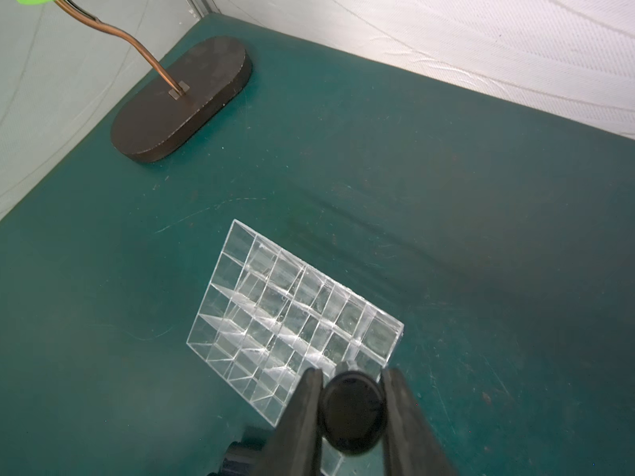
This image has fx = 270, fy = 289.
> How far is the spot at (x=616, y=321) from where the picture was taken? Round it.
18 cm
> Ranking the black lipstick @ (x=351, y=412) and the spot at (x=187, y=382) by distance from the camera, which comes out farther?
the spot at (x=187, y=382)
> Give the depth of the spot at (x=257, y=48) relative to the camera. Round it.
43 cm
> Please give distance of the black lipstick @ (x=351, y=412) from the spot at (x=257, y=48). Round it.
49 cm
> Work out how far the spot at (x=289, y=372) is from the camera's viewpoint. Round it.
24 cm
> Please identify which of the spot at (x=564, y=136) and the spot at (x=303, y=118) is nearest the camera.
the spot at (x=564, y=136)
